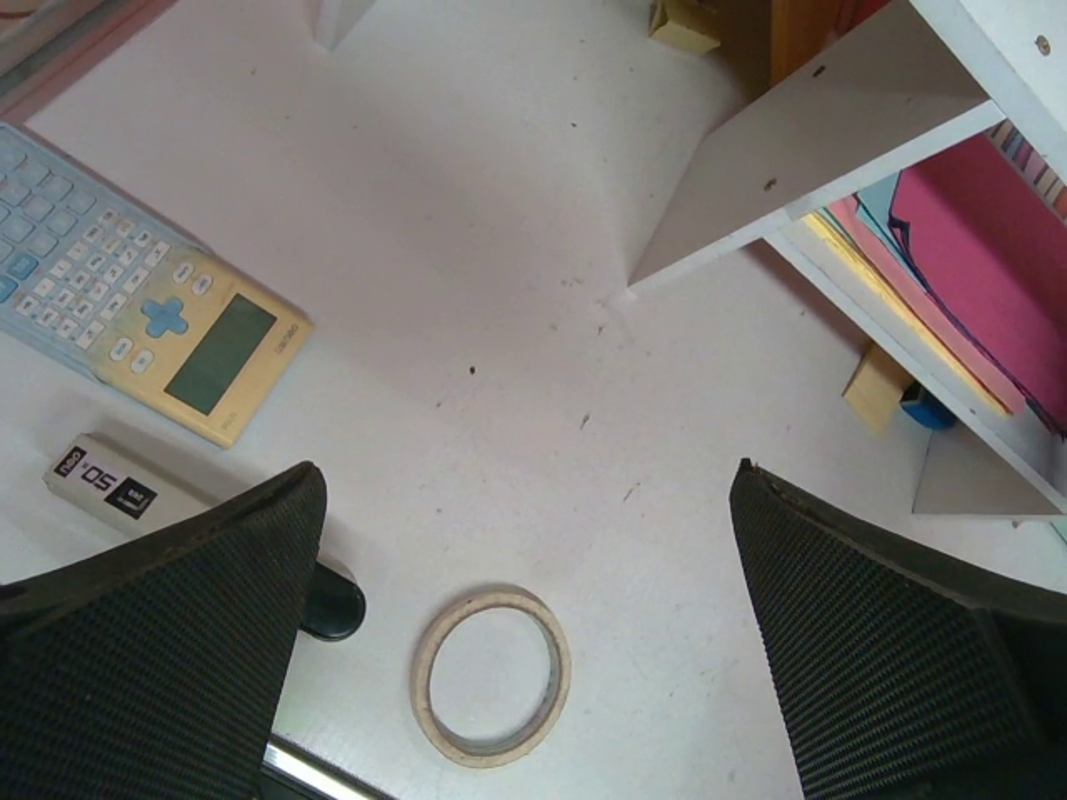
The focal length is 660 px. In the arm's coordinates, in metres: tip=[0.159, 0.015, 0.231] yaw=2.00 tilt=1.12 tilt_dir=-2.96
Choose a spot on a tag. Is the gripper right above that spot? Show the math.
Tag: at (109, 484)
Spot straight below the gripper: (340, 503)
Gap right in the image ≈ -0.102 m
Gap up in the image ≈ 0.006 m
Image right, in the arm's axes = (cos(yaw), sin(yaw)) = (cos(2.00), sin(2.00)) = (-0.416, 0.909)
Image up, in the arm's axes = (-sin(yaw), cos(yaw)) = (-0.909, -0.416)
Move = gap right · image right + gap up · image up = -0.102 · (-0.416, 0.909) + 0.006 · (-0.909, -0.416) = (0.037, -0.095) m
New position = tip + move = (0.159, 0.015) + (0.037, -0.095) = (0.196, -0.080) m
Distance to move = √(0.037² + (-0.095)²) = 0.102 m
Lined up (within 0.02 m)? 0.102 ≥ 0.02, so no
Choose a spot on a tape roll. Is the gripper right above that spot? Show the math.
Tape roll: at (490, 674)
Spot straight below the gripper: (340, 503)
Gap right in the image ≈ 0.087 m
Gap up in the image ≈ -0.095 m
Image right, in the arm's axes = (cos(yaw), sin(yaw)) = (cos(2.00), sin(2.00)) = (-0.416, 0.909)
Image up, in the arm's axes = (-sin(yaw), cos(yaw)) = (-0.909, -0.416)
Move = gap right · image right + gap up · image up = 0.087 · (-0.416, 0.909) + (-0.095) · (-0.909, -0.416) = (0.050, 0.119) m
New position = tip + move = (0.159, 0.015) + (0.050, 0.119) = (0.209, 0.134) m
Distance to move = √(0.050² + 0.119²) = 0.129 m
Lined up (within 0.02 m)? 0.129 ≥ 0.02, so no
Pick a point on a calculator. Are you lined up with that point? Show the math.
Calculator: at (150, 317)
Spot straight below the gripper: (340, 503)
Gap right in the image ≈ -0.095 m
Gap up in the image ≈ 0.085 m
Image right, in the arm's axes = (cos(yaw), sin(yaw)) = (cos(2.00), sin(2.00)) = (-0.416, 0.909)
Image up, in the arm's axes = (-sin(yaw), cos(yaw)) = (-0.909, -0.416)
Move = gap right · image right + gap up · image up = -0.095 · (-0.416, 0.909) + 0.085 · (-0.909, -0.416) = (-0.038, -0.122) m
New position = tip + move = (0.159, 0.015) + (-0.038, -0.122) = (0.121, -0.107) m
Distance to move = √((-0.038)² + (-0.122)²) = 0.128 m
Lined up (within 0.02 m)? 0.128 ≥ 0.02, so no
